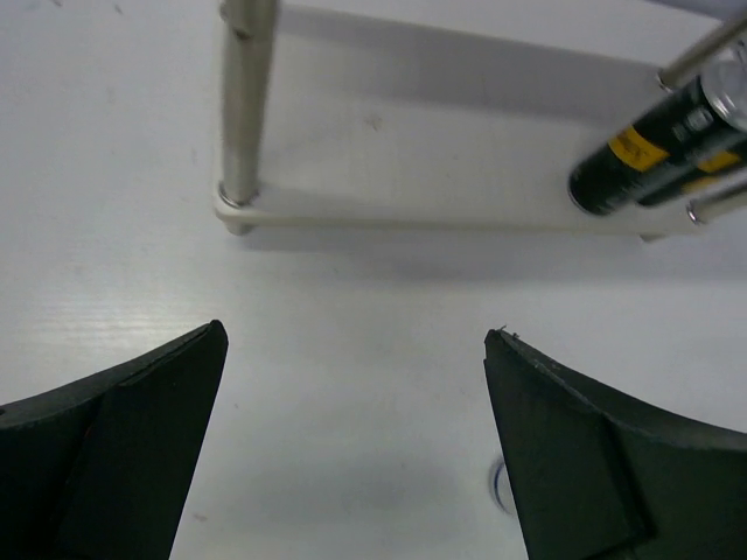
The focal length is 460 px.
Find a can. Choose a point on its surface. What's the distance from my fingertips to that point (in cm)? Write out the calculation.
Where the fingertips would meet: pixel (353, 337), depth ≈ 14.9 cm
Can: pixel (698, 123), depth ≈ 31.0 cm
Ahead = object depth − fingertip depth = 31.0 − 14.9 = 16.1 cm
Right of the fingertips ≈ 23.0 cm
Down from the fingertips ≈ -12.8 cm
Distance = √(ahead² + right² + down²) = √(16.1² + 23.0² + (-12.8)²) = 30.9 cm
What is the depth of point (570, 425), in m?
0.09
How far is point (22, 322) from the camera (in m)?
0.34
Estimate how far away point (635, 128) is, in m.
0.35
